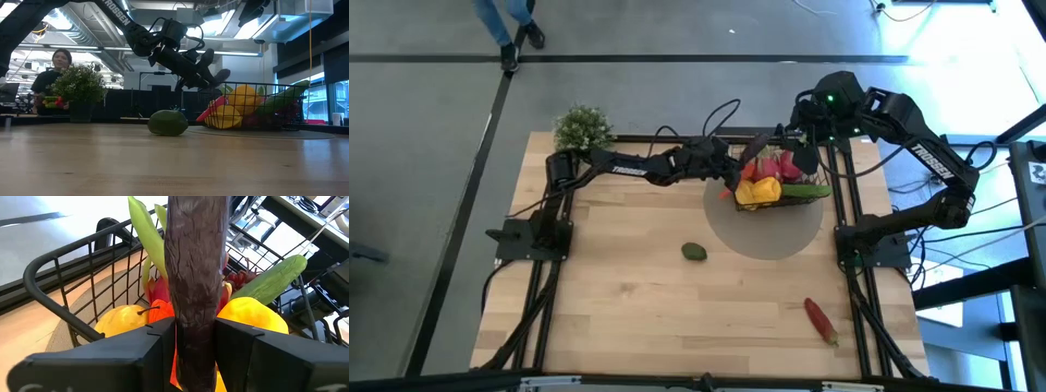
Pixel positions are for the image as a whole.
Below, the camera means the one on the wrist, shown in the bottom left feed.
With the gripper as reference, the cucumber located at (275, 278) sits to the right.
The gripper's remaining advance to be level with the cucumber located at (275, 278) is 152 millimeters.
